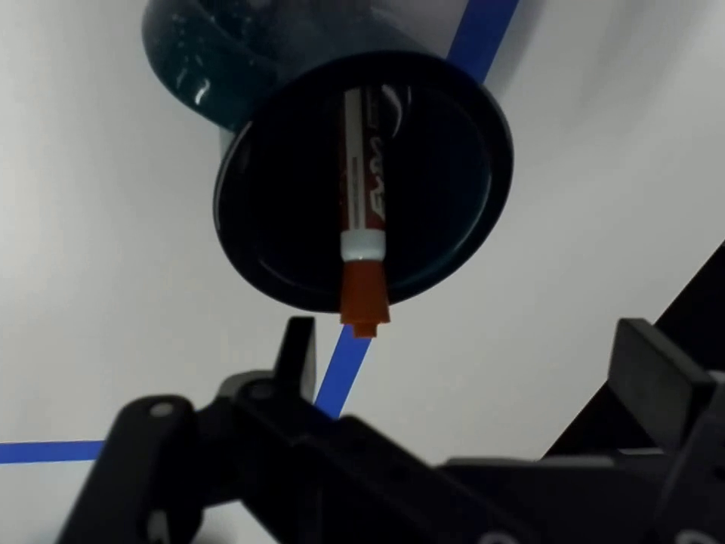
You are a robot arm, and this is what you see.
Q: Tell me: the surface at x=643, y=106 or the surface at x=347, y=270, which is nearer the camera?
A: The surface at x=347, y=270
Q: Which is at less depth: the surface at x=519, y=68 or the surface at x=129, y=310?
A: The surface at x=519, y=68
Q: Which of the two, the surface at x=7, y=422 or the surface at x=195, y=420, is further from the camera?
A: The surface at x=7, y=422
